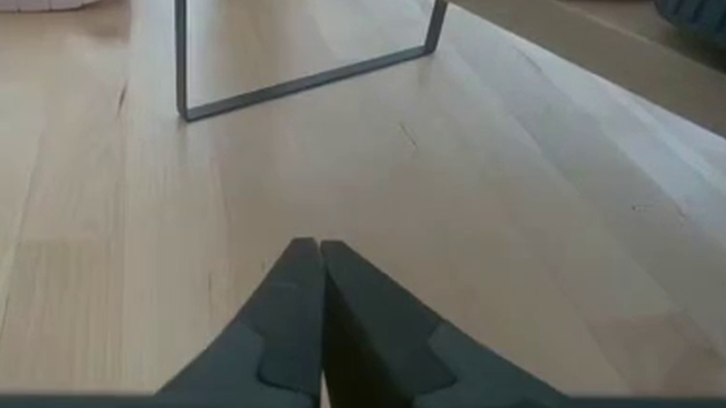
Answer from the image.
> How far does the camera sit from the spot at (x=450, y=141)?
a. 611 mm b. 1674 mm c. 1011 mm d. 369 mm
d
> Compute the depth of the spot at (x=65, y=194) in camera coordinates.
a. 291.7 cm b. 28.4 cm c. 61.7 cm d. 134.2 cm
b
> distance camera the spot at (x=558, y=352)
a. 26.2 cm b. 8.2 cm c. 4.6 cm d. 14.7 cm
a
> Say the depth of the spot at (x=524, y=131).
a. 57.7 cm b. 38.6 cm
b
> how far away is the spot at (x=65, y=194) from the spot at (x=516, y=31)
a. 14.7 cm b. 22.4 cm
b
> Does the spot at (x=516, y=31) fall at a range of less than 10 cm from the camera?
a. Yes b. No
b
